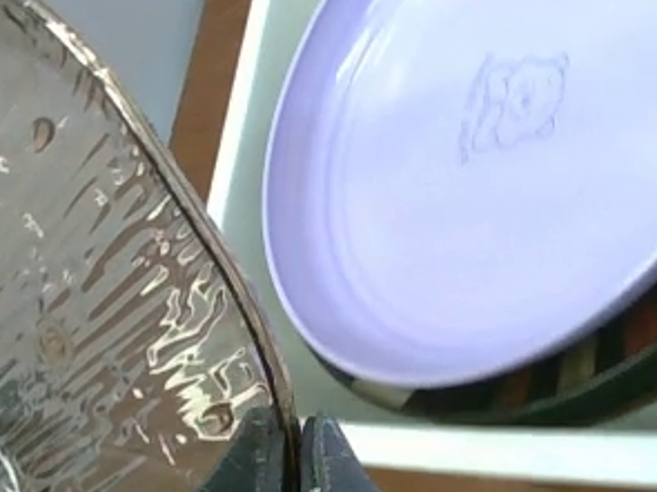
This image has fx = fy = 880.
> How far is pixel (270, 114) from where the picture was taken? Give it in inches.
14.4
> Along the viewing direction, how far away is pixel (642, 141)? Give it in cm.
23.9
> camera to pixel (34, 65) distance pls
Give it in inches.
6.3
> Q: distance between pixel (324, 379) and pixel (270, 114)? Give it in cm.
11.8
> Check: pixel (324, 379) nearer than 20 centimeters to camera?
no
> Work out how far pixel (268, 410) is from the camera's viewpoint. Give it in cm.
14.2
